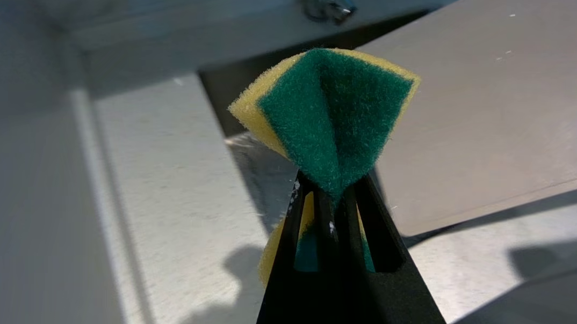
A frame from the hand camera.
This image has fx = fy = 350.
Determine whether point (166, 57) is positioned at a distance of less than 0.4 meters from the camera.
No
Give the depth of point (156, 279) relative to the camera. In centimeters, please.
About 41.5 centimeters
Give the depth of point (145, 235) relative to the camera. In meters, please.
About 0.441 meters
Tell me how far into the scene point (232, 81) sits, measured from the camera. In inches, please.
About 23.6 inches
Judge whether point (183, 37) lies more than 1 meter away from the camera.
No
